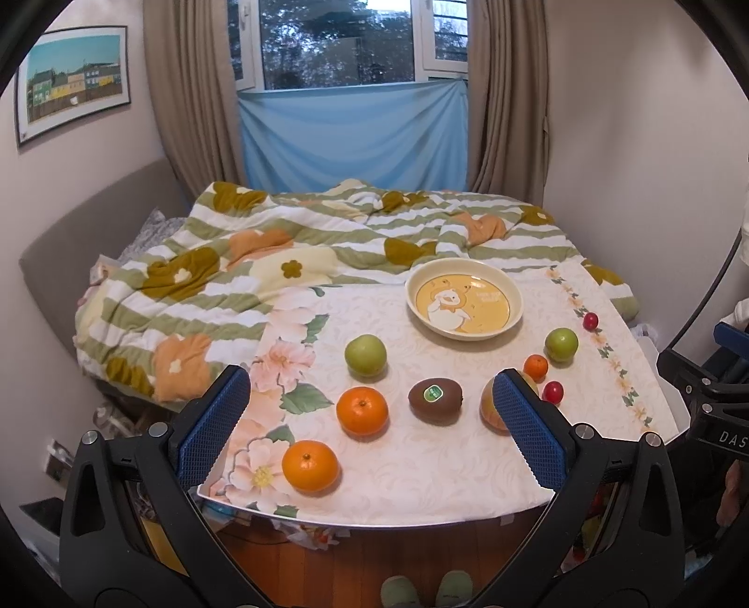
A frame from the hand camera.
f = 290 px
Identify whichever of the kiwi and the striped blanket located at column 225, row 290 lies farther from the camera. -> The striped blanket.
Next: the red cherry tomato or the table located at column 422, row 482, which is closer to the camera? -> The table.
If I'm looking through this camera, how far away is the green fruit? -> Around 35.5 cm.
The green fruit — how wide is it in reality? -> Around 5.3 cm.
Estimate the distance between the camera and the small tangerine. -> Around 33.5 cm.
